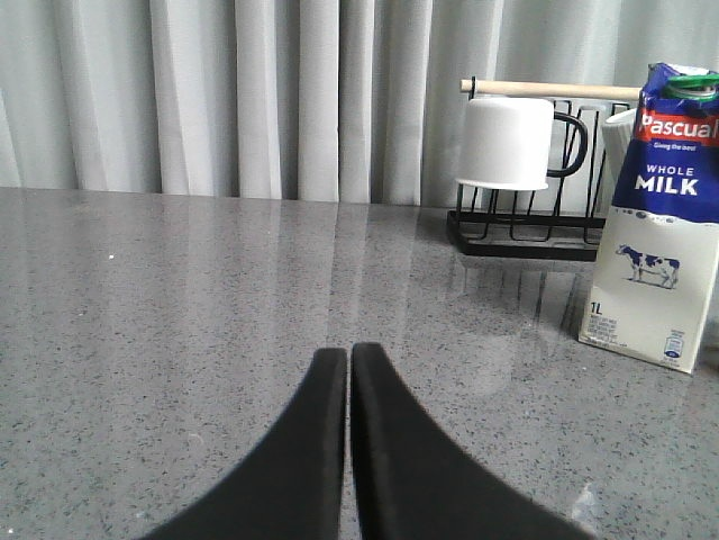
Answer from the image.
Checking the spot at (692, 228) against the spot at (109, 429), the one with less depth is the spot at (109, 429).
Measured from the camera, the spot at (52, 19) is seventy-two centimetres away.
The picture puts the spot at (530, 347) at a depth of forty-one centimetres.
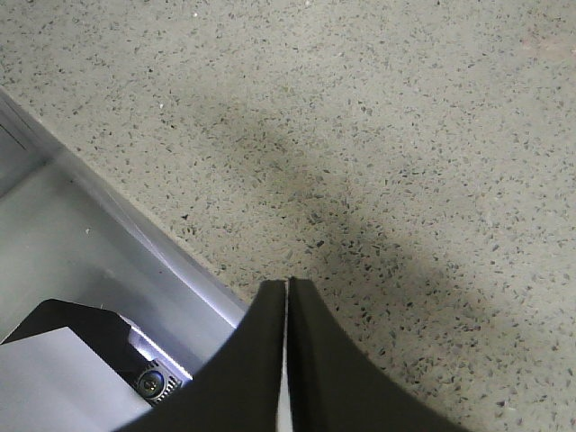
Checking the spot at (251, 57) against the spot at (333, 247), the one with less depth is the spot at (333, 247).
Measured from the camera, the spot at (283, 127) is twenty-four centimetres away.
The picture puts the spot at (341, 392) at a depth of seven centimetres.
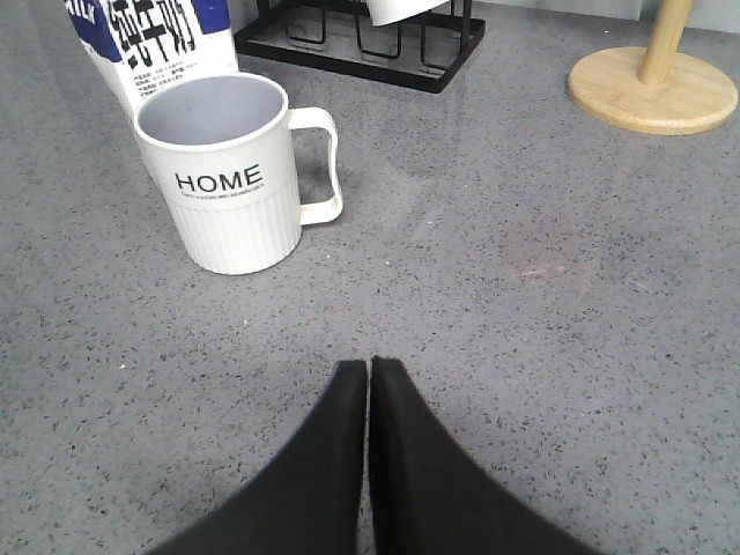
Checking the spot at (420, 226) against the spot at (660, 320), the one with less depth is the spot at (660, 320).
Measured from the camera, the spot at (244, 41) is fifty-seven centimetres away.
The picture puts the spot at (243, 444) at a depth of twenty-eight centimetres.
